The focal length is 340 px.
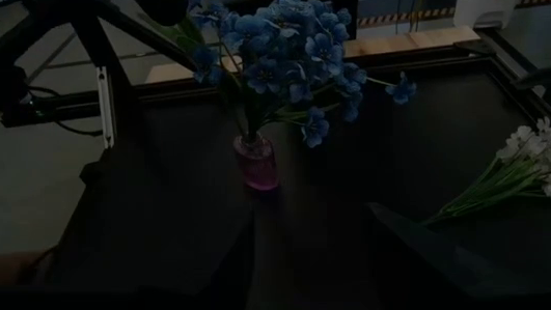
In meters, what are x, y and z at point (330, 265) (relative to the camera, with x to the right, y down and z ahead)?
(0.066, 0.134, 0.402)

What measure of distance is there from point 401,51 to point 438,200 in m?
0.39

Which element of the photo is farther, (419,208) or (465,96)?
(465,96)

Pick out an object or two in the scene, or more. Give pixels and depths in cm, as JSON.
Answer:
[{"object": "white spray", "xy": [526, 167], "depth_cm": 43.6}]

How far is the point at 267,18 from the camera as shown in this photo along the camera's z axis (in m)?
0.26

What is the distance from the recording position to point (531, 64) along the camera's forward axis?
2.05 m

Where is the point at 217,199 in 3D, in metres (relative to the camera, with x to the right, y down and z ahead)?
(-0.086, 0.067, 0.502)

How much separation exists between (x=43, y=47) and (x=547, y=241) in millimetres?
4080

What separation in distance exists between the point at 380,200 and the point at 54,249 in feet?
1.51

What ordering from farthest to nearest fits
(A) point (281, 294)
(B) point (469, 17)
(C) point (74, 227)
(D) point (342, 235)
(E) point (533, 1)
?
(E) point (533, 1) > (B) point (469, 17) > (C) point (74, 227) > (D) point (342, 235) > (A) point (281, 294)

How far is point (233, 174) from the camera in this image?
0.53 metres

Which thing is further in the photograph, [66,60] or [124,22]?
[66,60]

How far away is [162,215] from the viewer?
19.38 inches

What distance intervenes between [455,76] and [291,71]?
1.683ft

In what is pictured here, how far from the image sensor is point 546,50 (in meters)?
2.15

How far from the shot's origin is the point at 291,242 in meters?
0.43

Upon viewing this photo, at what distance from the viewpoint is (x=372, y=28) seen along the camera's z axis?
2.69 meters

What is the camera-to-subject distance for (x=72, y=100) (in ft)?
2.44
